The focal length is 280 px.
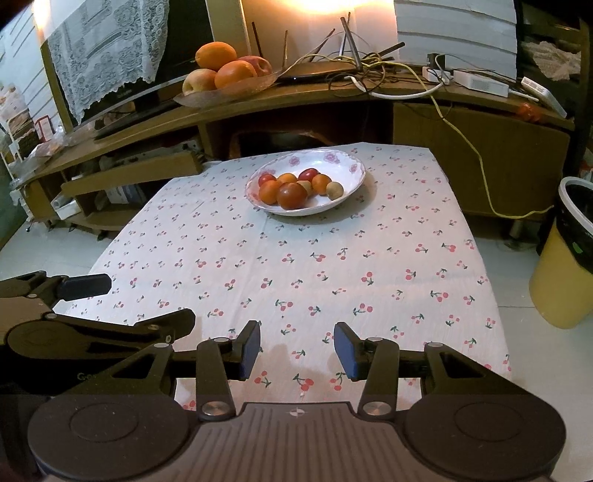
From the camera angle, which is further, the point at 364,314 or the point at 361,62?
the point at 361,62

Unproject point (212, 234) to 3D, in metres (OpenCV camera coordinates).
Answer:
(-0.130, -0.039, 0.396)

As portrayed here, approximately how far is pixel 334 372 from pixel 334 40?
878 millimetres

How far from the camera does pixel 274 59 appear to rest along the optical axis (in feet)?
2.214

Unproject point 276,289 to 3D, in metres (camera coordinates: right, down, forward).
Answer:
(-0.025, 0.032, 0.299)

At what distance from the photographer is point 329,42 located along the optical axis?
643 millimetres

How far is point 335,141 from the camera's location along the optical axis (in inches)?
21.91

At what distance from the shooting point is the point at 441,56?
0.439 meters

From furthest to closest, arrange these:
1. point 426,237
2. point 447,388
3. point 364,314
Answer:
point 426,237 → point 364,314 → point 447,388

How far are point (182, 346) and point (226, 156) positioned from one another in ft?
1.605

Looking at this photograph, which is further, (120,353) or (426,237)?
(426,237)

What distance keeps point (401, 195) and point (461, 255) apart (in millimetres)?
138

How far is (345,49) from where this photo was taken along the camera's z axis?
1.906ft

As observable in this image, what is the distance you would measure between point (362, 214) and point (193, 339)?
0.870 ft

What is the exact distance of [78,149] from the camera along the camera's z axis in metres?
0.724

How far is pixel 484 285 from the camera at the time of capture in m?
0.244

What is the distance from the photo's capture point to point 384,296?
0.869ft

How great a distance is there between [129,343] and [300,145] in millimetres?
575

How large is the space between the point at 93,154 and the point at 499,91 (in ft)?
3.451

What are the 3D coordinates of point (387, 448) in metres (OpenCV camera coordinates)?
(0.016, 0.034, 0.040)

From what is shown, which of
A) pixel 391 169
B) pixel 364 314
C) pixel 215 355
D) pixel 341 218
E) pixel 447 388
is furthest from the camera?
pixel 391 169

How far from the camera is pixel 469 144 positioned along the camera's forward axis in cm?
42.6

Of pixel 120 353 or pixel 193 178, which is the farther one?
pixel 193 178
